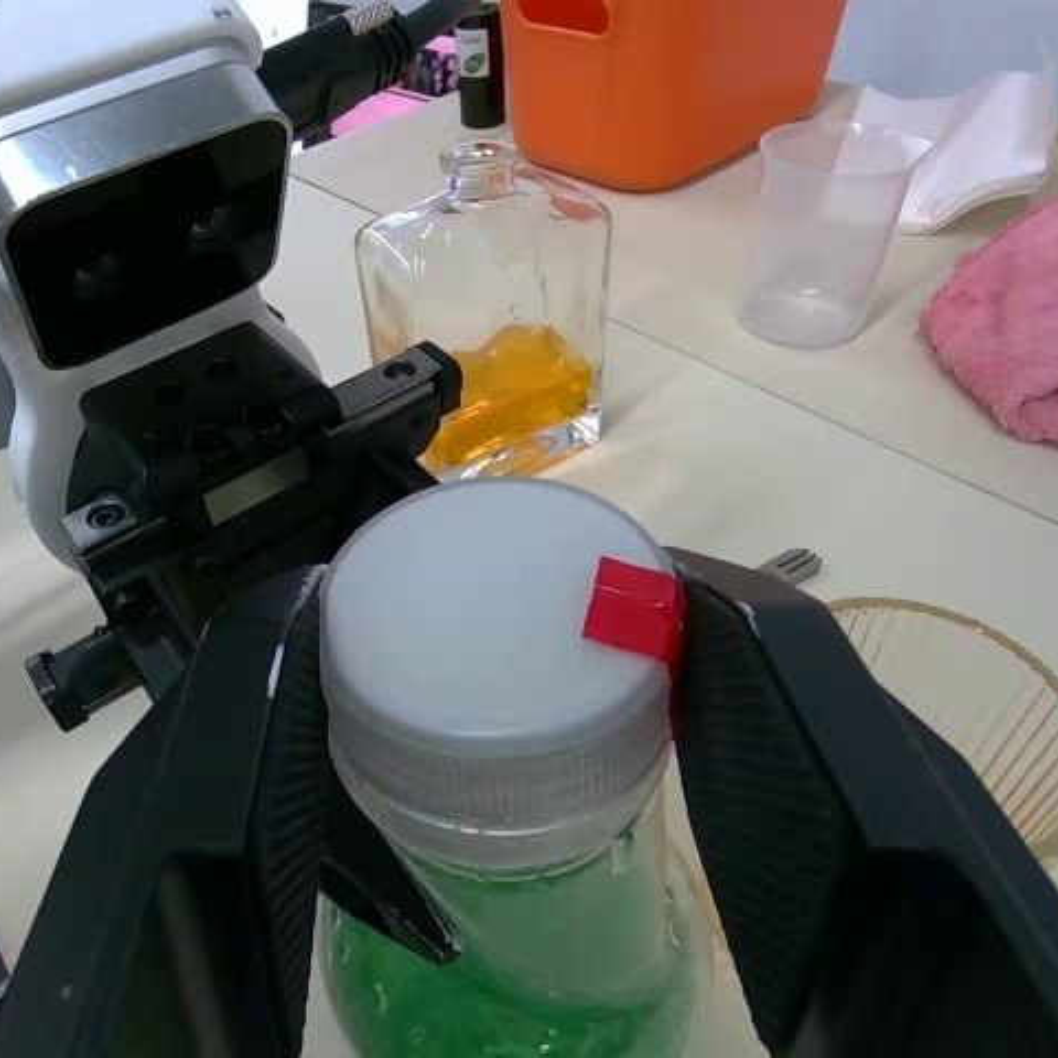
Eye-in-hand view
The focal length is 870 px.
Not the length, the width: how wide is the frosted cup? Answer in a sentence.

Edge to edge, the frosted cup spans 61 mm.

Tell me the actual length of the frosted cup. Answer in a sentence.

Along its longest axis, the frosted cup measures 109 mm.

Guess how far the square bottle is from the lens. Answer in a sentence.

The square bottle is at a depth of 348 mm.

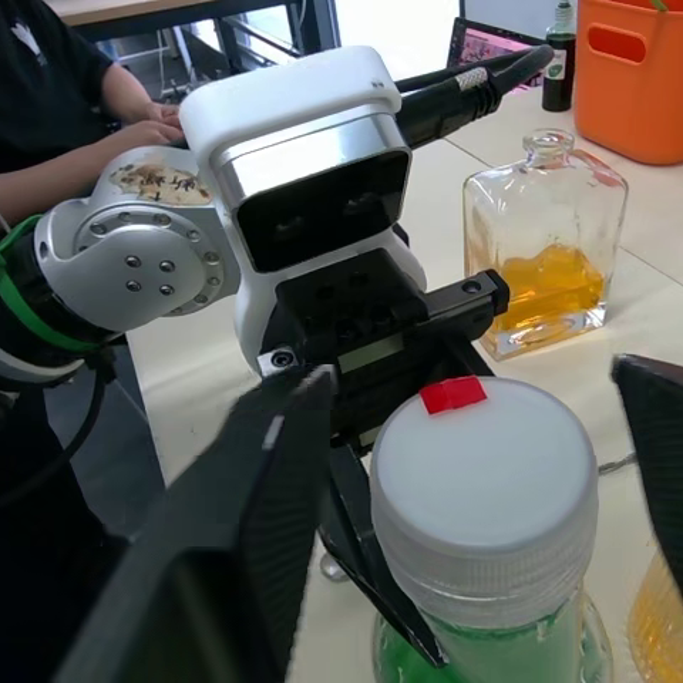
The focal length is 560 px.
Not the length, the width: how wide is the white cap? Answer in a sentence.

Edge to edge, the white cap spans 36 mm.

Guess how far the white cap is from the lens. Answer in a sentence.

The white cap is at a depth of 92 mm.

